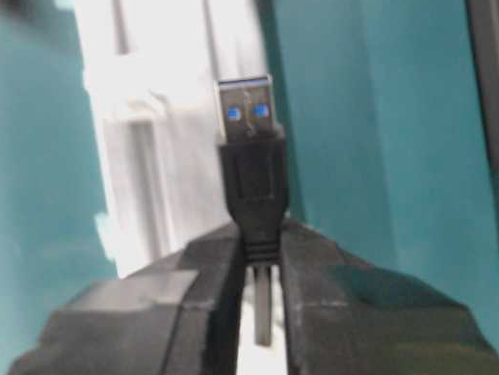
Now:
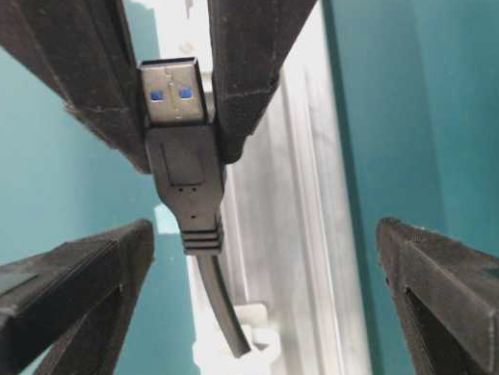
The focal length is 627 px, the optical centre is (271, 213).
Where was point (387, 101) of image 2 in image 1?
out of view
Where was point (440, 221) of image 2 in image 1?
out of view
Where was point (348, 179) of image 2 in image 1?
out of view
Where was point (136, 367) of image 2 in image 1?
[36, 144]
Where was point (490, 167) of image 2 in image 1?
out of view
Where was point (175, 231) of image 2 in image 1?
[72, 0]
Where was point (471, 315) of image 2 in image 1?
on the gripper
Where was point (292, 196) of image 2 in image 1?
out of view
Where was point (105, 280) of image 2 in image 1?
on the gripper
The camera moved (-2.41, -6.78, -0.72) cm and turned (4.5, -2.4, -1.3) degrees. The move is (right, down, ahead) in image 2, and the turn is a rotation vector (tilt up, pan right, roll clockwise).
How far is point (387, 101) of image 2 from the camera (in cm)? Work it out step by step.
Match in image 1: out of view, so can't triangulate
Estimated depth ≈ 25.4 cm
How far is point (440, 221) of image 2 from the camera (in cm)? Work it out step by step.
Match in image 1: out of view, so can't triangulate
Estimated depth ≈ 25.3 cm
